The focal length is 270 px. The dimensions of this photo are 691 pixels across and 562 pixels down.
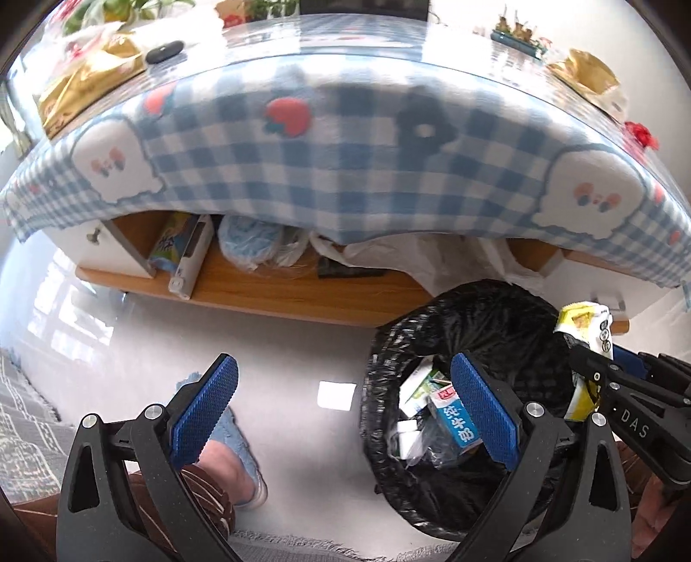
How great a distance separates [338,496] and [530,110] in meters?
0.536

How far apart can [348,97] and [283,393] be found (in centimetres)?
46.0

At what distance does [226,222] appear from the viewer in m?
0.348

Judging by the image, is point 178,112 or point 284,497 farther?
point 284,497

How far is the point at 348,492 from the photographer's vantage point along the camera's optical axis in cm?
35.7

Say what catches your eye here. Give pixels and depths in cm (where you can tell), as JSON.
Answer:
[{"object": "gold bag", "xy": [583, 72]}, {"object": "blue milk carton", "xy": [458, 421], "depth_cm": 32.0}, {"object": "blue checked cloth", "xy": [345, 164], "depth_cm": 12.3}, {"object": "wooden shelf", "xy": [280, 297], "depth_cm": 36.5}, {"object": "bin", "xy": [474, 311], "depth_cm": 28.1}]

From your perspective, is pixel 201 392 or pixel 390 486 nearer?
pixel 201 392

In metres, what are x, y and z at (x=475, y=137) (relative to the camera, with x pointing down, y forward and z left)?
(-0.070, 0.101, -0.063)

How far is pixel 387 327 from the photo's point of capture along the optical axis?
261 mm

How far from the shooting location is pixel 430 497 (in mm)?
222

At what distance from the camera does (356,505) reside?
1.132 ft

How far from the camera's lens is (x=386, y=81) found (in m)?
0.087

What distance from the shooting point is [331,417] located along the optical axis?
1.391 ft

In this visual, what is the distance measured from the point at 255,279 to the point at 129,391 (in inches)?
17.12

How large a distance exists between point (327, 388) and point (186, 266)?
1.028 feet

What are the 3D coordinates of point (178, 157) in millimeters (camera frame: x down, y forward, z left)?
(-76, 124, 99)

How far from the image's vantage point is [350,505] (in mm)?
345

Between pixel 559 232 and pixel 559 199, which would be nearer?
pixel 559 199
